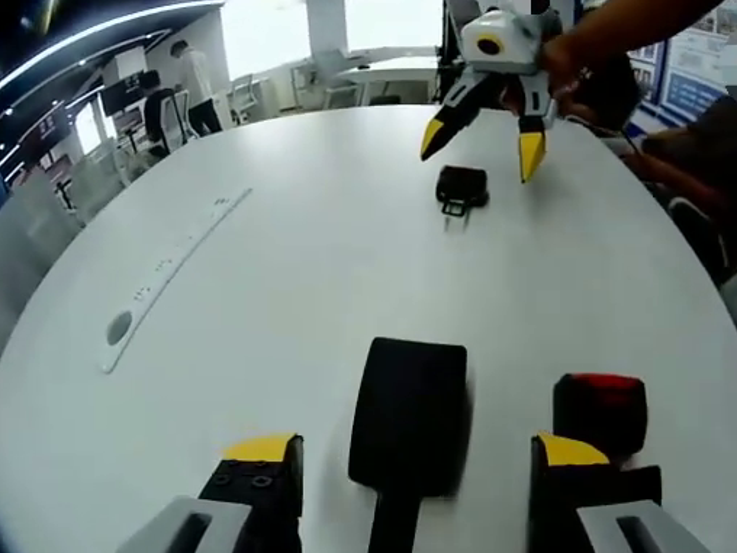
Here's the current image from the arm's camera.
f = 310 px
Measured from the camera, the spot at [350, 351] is 18.1 centimeters away.
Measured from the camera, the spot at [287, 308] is 21.5 centimeters away.
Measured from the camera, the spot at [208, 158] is 56.7 centimeters away.
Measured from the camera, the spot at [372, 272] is 23.0 centimeters away.
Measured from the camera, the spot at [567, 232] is 23.4 centimeters away.
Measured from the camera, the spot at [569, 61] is 20.9 centimeters away.
